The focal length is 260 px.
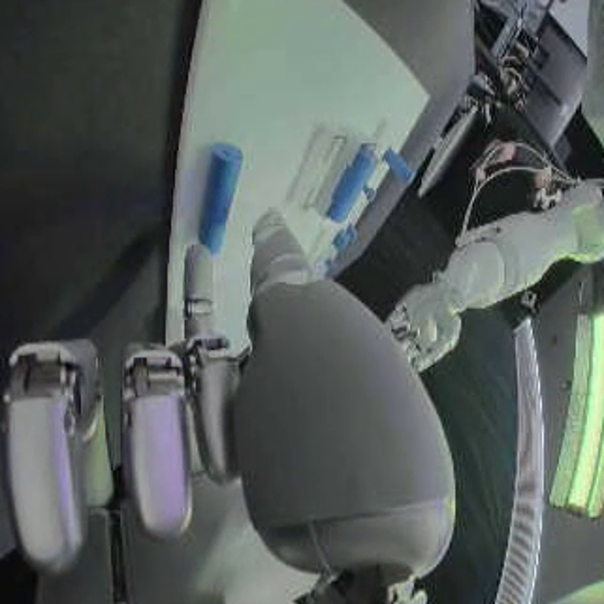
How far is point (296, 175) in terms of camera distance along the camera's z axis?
188 mm

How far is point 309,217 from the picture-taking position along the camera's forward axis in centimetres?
26.1

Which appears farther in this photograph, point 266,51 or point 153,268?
point 153,268

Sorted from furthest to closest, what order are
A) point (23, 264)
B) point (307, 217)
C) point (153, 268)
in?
point (307, 217) > point (153, 268) > point (23, 264)

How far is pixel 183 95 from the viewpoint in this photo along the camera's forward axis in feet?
0.262

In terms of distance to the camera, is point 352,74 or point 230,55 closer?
point 230,55

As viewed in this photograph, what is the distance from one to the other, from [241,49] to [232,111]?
0.024m

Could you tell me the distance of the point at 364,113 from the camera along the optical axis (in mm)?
205

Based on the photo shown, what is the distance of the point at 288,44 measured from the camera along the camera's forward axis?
0.101 meters

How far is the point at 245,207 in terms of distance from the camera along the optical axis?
0.531 feet

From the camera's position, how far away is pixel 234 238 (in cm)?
17.4

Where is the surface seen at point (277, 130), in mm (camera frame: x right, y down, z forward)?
(-12, -80, 136)

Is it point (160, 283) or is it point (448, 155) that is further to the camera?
point (448, 155)

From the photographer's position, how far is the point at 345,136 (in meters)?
0.177

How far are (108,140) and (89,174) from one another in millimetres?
12

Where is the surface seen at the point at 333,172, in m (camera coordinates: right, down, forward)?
(0.028, -0.084, 0.198)

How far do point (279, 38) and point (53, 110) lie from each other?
0.316 ft

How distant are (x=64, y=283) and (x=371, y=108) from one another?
25.3 cm

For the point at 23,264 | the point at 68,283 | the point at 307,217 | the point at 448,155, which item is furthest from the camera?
the point at 448,155

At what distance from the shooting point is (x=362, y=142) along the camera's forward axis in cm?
19.3

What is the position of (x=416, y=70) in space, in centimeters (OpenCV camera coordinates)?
(13.8, -20.5, 23.3)

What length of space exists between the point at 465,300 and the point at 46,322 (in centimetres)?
53.2

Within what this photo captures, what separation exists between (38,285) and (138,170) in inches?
2.30
